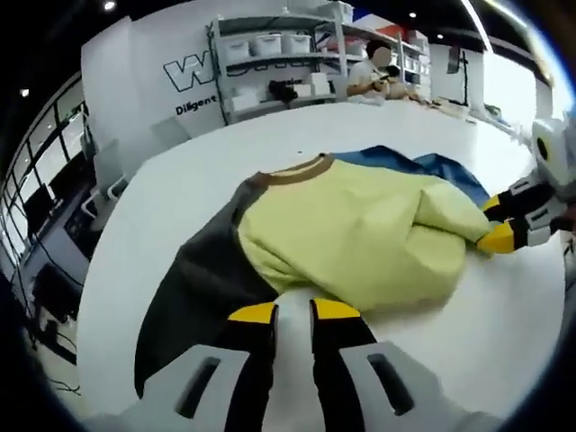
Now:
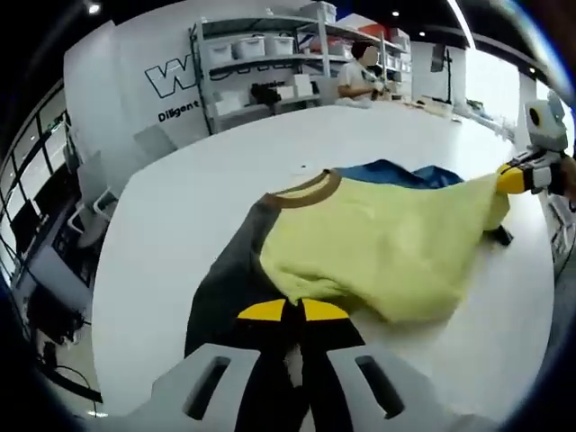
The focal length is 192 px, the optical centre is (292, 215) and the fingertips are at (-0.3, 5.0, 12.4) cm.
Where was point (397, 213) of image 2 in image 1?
[387, 194]
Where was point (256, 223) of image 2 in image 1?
[241, 198]
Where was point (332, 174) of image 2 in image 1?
[326, 157]
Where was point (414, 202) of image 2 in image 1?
[408, 185]
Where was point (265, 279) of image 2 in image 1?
[239, 250]
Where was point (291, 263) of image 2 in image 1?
[266, 236]
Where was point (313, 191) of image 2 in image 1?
[304, 170]
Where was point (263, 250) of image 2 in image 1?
[242, 222]
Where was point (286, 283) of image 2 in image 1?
[258, 256]
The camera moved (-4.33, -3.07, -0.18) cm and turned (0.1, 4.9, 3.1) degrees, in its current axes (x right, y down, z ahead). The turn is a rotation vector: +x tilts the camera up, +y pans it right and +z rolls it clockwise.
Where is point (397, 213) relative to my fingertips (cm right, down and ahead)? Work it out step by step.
Match in image 1: (387, 194)
Lens distortion: too large to triangulate
Estimated depth ~ 23.0 cm
Right of the camera ~ 14.1 cm
Down from the camera ~ -0.3 cm
From the fingertips = (right, down, depth) - fingertips = (14.1, -0.3, 23.0) - (-0.3, 5.0, 12.4) = (14.4, -5.3, 10.6) cm
Is that point where the fingertips would close? no
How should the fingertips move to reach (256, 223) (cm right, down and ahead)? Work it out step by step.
Match in image 1: (241, 198)
Lens distortion: small
Without the rotation = (241, 198) rotated by (-0.1, -4.9, -3.1) degrees = (222, 201)
Shift in x = 222 - 256 = -34 px
Pixels from centre = 222 - 292 = -70 px
Depth = (focal length * move right - pixels from centre * move ahead) / shift = (192 * (-4.33) - (-70) * (-0.18)) / (-34) = (-831.36 - 12.6) / (-34) = -843.96 / (-34) = 24.8 cm
Right of the camera ~ -4.8 cm
Down from the camera ~ 1.0 cm
From the fingertips = (right, down, depth) - fingertips = (-4.8, 1.0, 24.8) - (-0.3, 5.0, 12.4) = (-4.5, -4.0, 12.4) cm
Is that point where the fingertips would close? no
